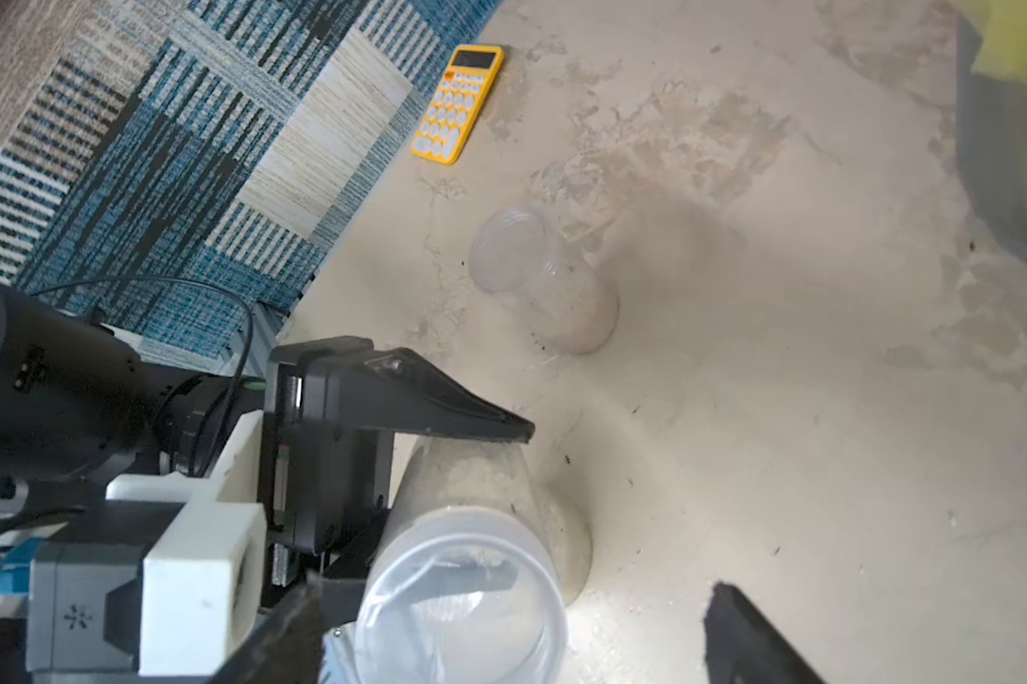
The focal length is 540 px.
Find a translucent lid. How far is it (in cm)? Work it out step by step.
Position in the image: (463, 612)
Opposite edges: (362, 601), (562, 653)
Size in the image = sqrt((562 - 362)^2 + (653 - 601)^2) = 207 px
Physical size ≈ 5.2 cm
Depth = focal length * physical size / size in the image = 540 * 5.2 / 207 = 13.6 cm
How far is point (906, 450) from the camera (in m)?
0.308
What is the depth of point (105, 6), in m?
0.527
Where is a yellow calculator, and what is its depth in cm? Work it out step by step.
Position in the image: (473, 67)
Opposite edges: (430, 159), (482, 45)
Size in the image = sqrt((482 - 430)^2 + (159 - 45)^2) = 125 px
Physical size ≈ 14.1 cm
Depth = focal length * physical size / size in the image = 540 * 14.1 / 125 = 60.9 cm
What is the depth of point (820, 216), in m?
0.376
